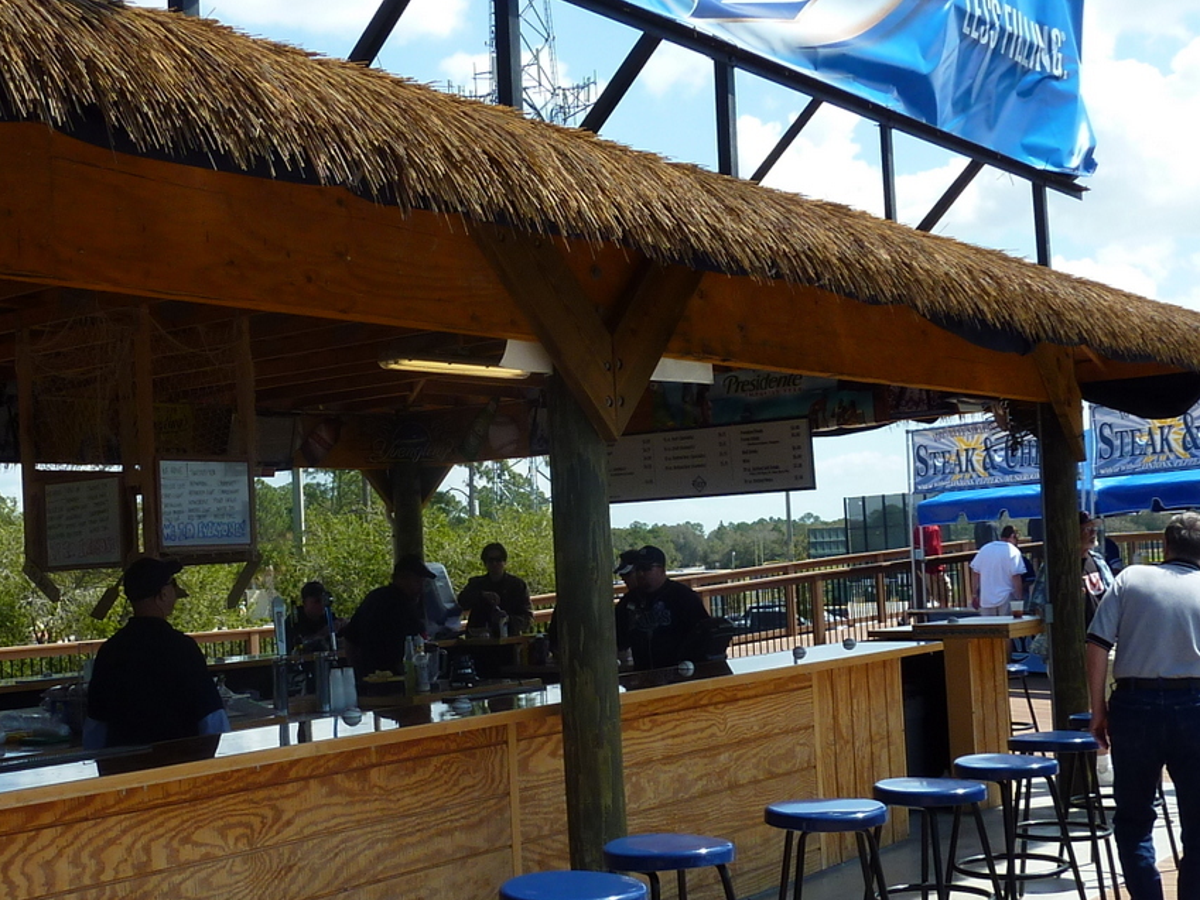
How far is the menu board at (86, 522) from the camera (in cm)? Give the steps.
Opposite edges: (81, 478), (81, 568)
Actual size: about 29.2 cm
Size in pixels = 568 - 478 = 90 px
Focal length: about 1610 px
Depth = focal length * actual size / size in pixels = 1610 * 29.2 / 90 = 522.4 cm
